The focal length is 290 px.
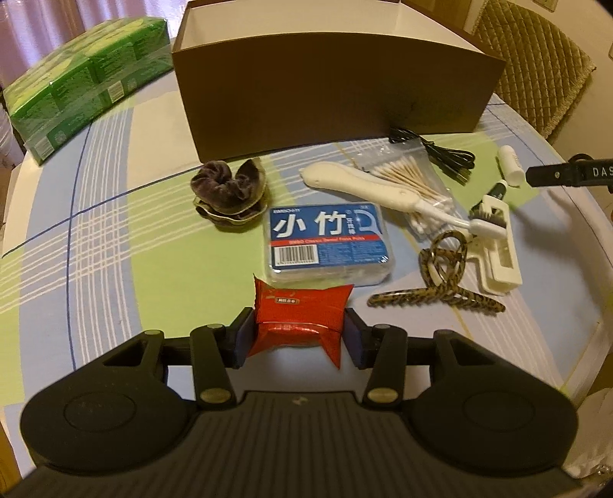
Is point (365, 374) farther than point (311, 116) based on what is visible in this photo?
No

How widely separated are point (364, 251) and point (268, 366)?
96 millimetres

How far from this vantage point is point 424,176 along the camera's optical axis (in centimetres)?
23.3

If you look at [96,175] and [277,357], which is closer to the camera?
[277,357]

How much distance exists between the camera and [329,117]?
246 mm

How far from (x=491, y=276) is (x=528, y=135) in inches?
13.06

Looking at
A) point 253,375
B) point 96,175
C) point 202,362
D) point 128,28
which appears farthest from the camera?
point 128,28

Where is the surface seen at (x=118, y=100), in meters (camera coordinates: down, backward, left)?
(-0.212, -0.321, 0.267)

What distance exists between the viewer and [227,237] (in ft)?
0.713

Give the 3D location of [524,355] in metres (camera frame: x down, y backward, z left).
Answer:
(0.092, -0.165, -0.184)

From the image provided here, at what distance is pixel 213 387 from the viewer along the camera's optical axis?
0.208 feet

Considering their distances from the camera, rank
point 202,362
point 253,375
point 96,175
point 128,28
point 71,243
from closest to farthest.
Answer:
point 202,362 → point 253,375 → point 71,243 → point 96,175 → point 128,28

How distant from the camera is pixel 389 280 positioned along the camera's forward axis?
0.202m

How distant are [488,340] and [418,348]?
13.9cm

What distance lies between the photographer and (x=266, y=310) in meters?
0.143

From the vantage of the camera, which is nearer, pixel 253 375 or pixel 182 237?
pixel 253 375

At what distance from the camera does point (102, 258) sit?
203 millimetres

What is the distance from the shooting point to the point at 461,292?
0.170m

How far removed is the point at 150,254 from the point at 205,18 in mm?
344

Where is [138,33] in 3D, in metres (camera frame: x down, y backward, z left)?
(-0.295, -0.272, 0.227)

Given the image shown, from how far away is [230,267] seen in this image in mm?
205

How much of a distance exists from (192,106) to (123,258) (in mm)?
136

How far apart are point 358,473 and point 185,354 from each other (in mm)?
74
